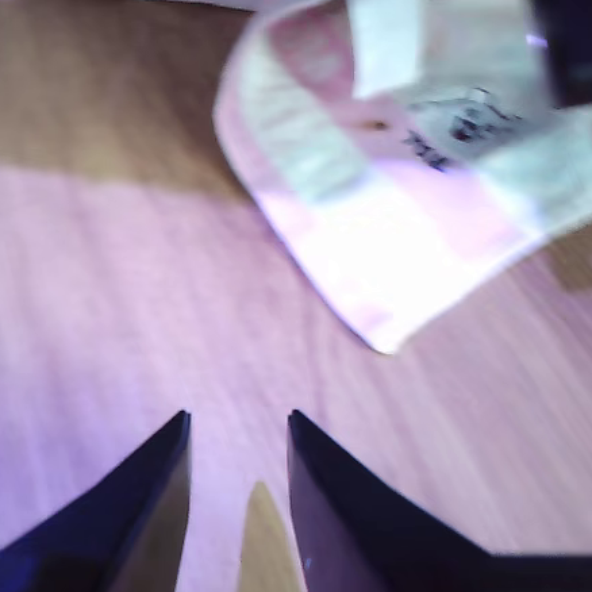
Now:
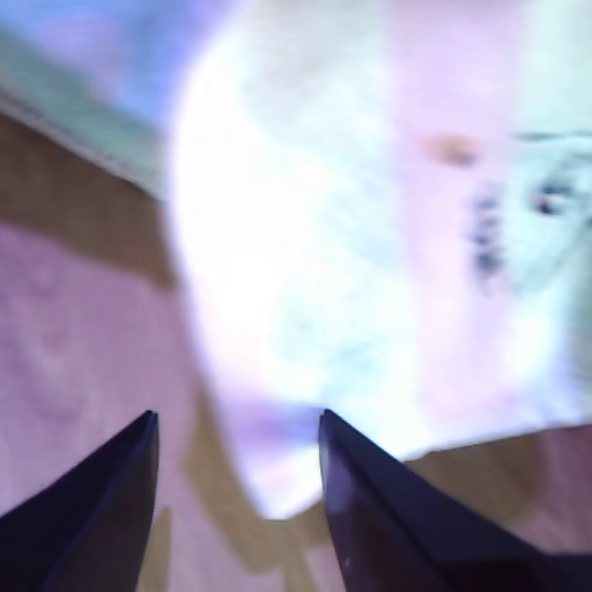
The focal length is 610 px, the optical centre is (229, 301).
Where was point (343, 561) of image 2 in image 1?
on the gripper
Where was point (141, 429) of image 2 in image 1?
on the gripper
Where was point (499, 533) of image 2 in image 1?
on the gripper
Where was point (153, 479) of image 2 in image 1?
on the gripper
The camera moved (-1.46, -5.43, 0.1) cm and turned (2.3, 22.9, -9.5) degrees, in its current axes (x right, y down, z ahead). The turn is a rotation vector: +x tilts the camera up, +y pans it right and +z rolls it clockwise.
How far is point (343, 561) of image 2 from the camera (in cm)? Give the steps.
In image 1: it moves with the camera, so can't triangulate
Estimated depth ~ 11.3 cm
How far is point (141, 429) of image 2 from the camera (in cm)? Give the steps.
In image 1: it moves with the camera, so can't triangulate
Estimated depth ~ 11.9 cm
